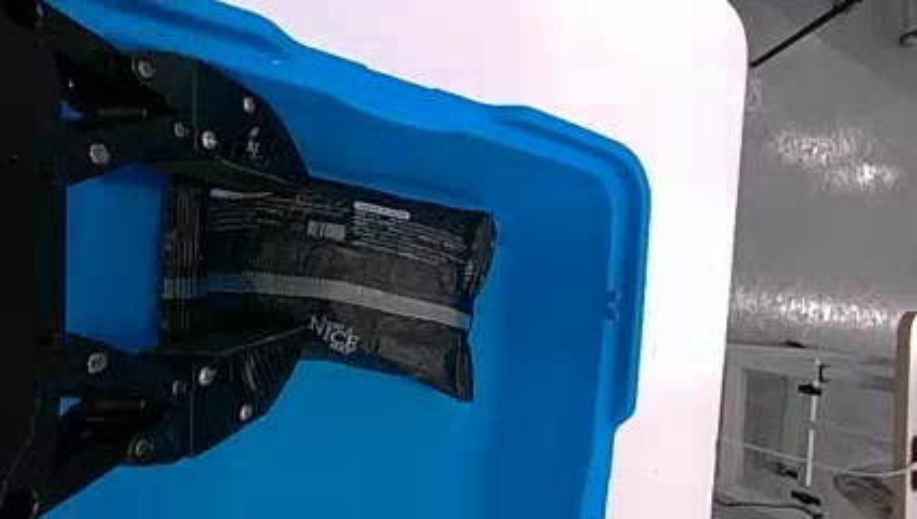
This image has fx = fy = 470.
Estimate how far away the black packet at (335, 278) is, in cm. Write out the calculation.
Physical span ≈ 13.2 cm
Edges: (164, 247), (472, 304)
Apparent span = √((472 - 164)² + (304 - 247)²) = 313 px
Distance = focal length × physical span / apparent span = 470 × 13.2 / 313 = 19.8 cm
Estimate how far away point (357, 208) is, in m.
0.201
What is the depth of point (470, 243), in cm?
22.9
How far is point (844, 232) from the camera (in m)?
2.058
